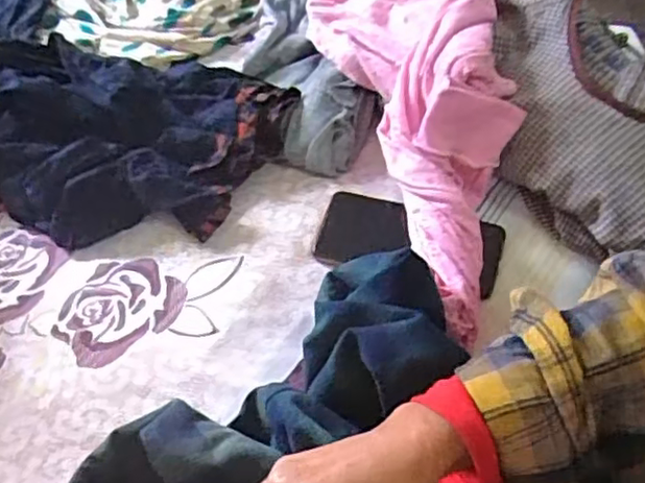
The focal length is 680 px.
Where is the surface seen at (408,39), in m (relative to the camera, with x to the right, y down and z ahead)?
(0.091, -0.209, 0.723)

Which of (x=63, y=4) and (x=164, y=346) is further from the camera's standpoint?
(x=63, y=4)

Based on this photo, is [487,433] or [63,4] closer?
[487,433]

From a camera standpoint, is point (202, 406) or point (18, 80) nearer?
point (202, 406)

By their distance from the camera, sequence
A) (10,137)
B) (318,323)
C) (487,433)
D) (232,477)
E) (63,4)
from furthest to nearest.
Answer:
(63,4) → (10,137) → (318,323) → (232,477) → (487,433)

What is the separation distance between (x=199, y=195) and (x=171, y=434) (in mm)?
274

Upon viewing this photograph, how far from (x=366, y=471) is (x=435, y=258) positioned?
0.265 metres

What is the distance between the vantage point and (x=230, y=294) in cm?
61.8

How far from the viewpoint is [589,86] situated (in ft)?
1.989

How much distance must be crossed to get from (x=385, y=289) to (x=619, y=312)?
0.589ft

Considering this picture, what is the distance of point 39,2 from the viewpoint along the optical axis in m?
0.929

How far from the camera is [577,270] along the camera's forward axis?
610 mm

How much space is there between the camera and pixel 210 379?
564 millimetres

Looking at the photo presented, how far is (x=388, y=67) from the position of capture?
27.67 inches

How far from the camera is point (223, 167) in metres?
0.693

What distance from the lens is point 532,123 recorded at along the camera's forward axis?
60.9 centimetres

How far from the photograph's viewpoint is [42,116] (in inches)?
29.87

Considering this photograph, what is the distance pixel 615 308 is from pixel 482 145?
0.903ft

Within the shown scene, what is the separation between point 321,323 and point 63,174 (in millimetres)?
314

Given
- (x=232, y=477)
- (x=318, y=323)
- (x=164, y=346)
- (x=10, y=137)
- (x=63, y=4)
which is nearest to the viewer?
(x=232, y=477)

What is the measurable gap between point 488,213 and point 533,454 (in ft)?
1.064

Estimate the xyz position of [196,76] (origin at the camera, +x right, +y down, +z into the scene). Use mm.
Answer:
(-132, -174, 753)

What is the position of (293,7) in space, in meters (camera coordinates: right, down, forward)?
(-0.034, -0.289, 0.879)
